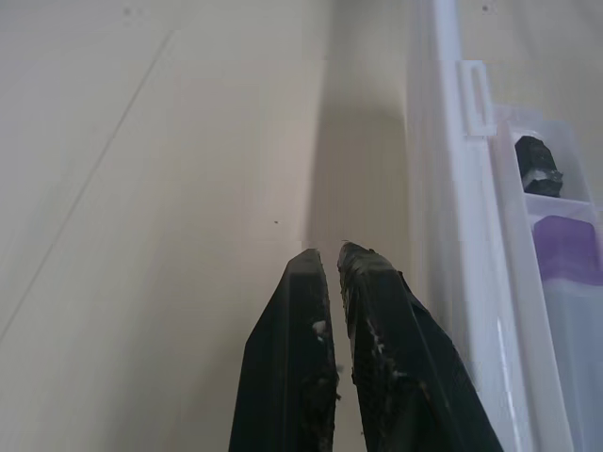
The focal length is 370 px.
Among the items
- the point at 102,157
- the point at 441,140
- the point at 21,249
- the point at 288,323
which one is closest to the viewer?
the point at 288,323

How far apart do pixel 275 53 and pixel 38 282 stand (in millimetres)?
196

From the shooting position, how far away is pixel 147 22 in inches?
10.14

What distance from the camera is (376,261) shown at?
0.08 meters

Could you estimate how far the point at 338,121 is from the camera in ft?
0.75

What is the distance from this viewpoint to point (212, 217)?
0.642 ft

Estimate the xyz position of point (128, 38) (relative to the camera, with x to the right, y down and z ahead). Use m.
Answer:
(-0.118, -0.131, 0.250)

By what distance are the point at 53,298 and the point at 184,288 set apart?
6.1cm

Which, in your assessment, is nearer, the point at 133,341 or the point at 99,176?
the point at 133,341

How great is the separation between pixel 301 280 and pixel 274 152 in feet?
0.49

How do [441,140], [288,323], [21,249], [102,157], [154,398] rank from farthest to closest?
[102,157] → [21,249] → [154,398] → [441,140] → [288,323]

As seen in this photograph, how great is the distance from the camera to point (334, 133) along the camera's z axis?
22.3 centimetres

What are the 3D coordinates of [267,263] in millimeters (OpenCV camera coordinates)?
(-17, 17, 187)

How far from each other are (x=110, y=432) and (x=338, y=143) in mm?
182

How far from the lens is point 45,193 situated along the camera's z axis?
7.70 inches

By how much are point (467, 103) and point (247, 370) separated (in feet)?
0.33

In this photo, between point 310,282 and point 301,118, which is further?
point 301,118

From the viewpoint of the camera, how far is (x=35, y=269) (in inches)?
7.01

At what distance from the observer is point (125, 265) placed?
0.598ft

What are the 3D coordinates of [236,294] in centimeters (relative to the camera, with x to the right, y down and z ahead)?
(-3.1, 3.1, 17.9)

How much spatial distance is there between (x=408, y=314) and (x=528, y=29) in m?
0.32

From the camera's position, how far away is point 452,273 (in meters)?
0.09
